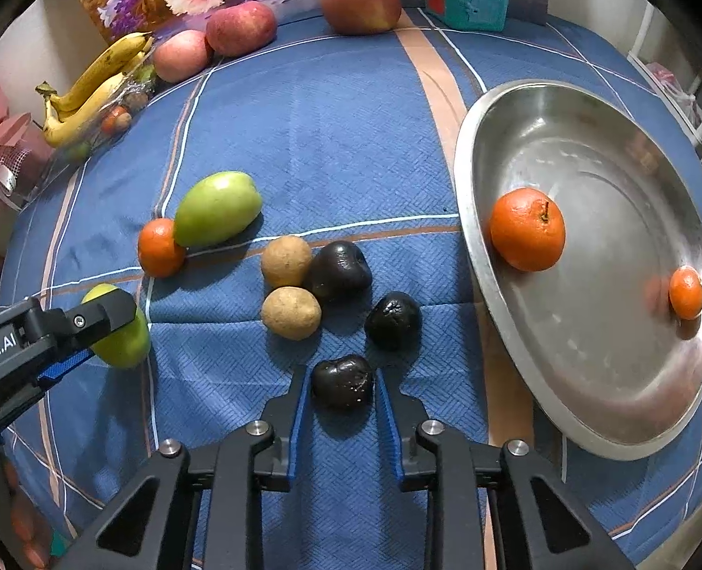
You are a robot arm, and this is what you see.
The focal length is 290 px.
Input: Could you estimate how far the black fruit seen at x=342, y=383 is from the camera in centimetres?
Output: roughly 11.3 cm
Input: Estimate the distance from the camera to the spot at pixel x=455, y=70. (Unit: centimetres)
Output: roughly 16.3 cm
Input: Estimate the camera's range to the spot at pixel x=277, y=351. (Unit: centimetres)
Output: roughly 13.6 cm
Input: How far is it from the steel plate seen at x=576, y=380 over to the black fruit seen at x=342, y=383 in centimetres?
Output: roughly 12.1 cm
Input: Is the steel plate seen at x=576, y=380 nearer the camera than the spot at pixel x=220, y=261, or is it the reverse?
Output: the steel plate seen at x=576, y=380
